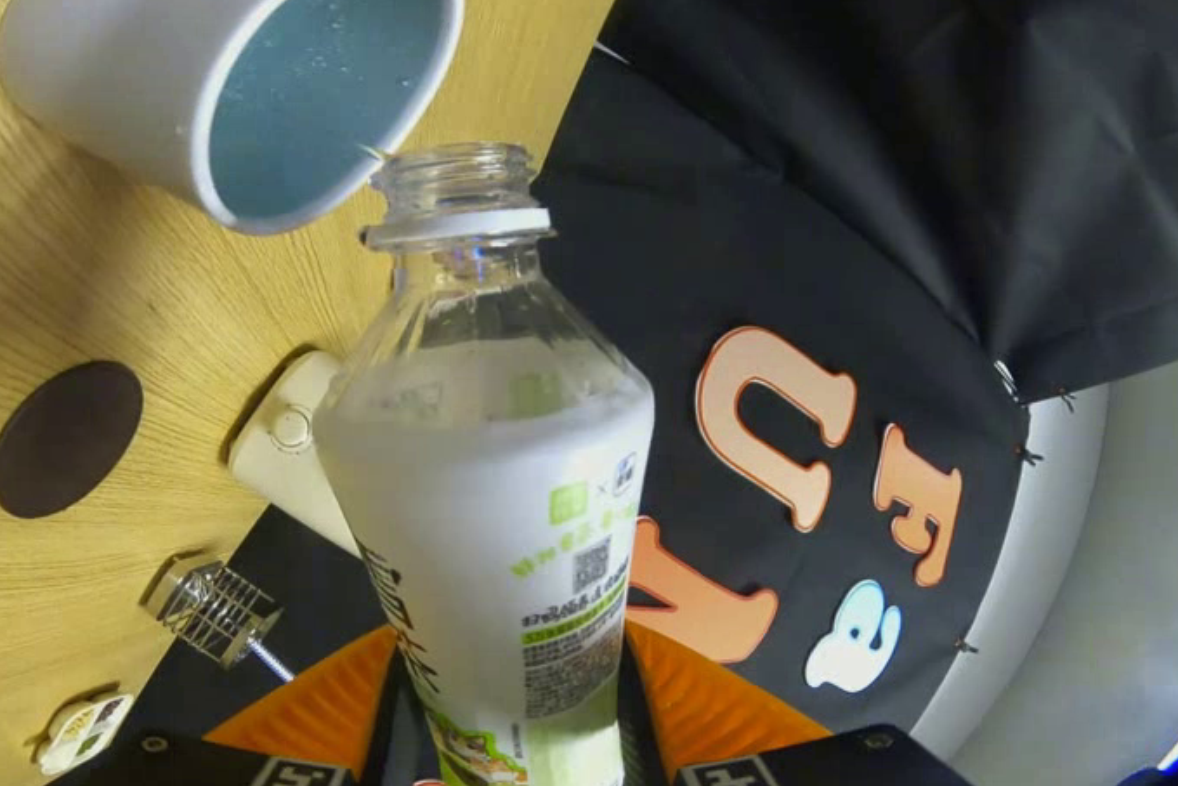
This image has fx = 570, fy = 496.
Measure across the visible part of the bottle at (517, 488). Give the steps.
Real size ≈ 4.9 cm
Edge pixels: (325, 473), (638, 499)
Size in the image = √((638 − 325)² + (499 − 473)²) = 314 px
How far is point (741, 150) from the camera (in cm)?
85.5
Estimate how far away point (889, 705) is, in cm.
70.7
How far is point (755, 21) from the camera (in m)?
0.642
